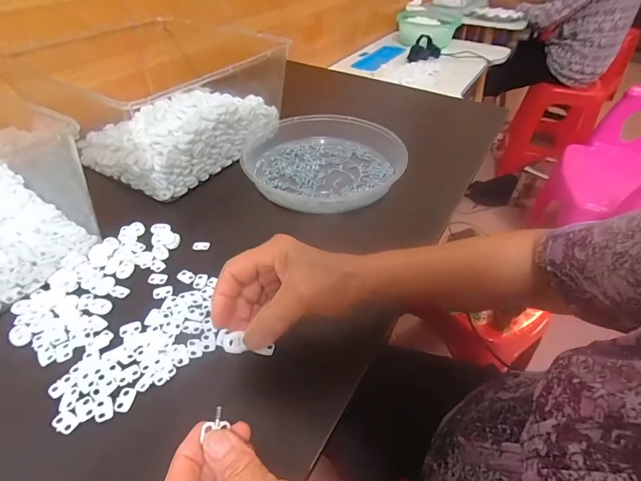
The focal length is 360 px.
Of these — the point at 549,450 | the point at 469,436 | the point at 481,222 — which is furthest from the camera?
the point at 481,222

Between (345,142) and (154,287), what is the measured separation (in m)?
0.382

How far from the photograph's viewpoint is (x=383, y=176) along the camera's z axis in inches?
20.74

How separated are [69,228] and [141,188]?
0.099 metres

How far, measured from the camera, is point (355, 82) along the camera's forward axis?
88.4cm

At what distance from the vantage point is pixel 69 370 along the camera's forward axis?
30.9 centimetres

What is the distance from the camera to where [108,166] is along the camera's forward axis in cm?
50.7

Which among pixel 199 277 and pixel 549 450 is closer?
pixel 549 450

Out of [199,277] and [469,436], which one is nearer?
[469,436]

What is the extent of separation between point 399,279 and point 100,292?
0.299m

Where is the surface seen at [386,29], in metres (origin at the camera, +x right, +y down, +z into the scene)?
(0.303, -0.968, 1.671)

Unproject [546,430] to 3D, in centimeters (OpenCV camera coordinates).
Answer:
(15.2, 12.8, 24.5)

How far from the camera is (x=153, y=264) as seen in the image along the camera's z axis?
401 mm

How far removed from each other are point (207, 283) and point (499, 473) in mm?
310

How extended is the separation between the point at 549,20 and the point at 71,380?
1.950m

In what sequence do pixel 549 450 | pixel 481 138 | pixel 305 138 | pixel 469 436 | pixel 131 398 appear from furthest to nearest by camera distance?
pixel 481 138 → pixel 305 138 → pixel 469 436 → pixel 131 398 → pixel 549 450

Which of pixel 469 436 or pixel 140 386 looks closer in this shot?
pixel 140 386

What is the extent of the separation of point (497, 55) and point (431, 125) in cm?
80.9

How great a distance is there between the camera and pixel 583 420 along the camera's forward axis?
0.726ft

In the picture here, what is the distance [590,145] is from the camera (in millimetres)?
1292

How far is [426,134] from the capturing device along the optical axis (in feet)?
2.940

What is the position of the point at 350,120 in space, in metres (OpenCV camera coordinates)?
(0.050, -0.200, 0.607)

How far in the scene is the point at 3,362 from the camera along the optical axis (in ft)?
1.029
